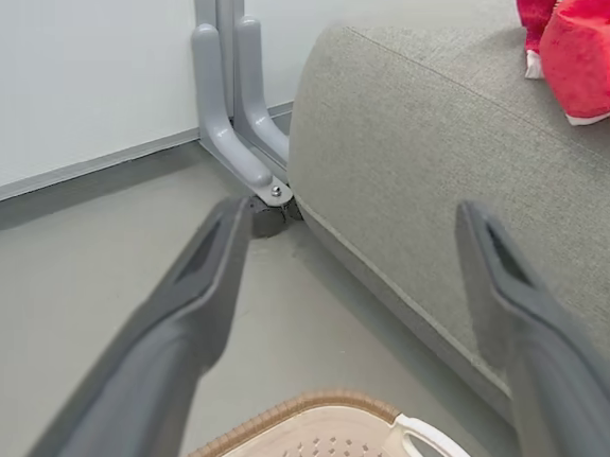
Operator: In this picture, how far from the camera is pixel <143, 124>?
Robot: 28.9 inches
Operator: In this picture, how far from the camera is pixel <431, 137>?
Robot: 16.8 inches
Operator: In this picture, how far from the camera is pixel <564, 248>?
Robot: 14.1 inches
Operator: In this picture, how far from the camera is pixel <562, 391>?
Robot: 2.8 inches
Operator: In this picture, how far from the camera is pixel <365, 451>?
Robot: 16.3 inches
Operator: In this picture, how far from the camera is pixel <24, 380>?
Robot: 22.0 inches
